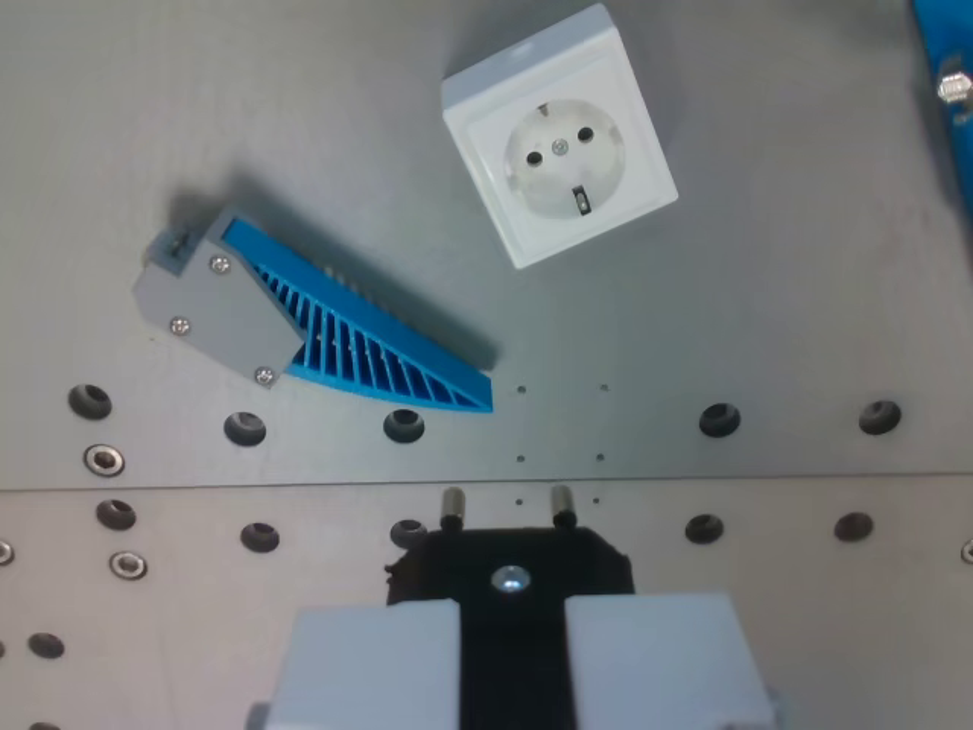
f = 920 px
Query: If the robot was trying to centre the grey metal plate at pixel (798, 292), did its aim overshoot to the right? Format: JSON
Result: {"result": "no"}
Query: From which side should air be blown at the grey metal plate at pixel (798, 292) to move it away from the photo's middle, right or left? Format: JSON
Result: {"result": "left"}
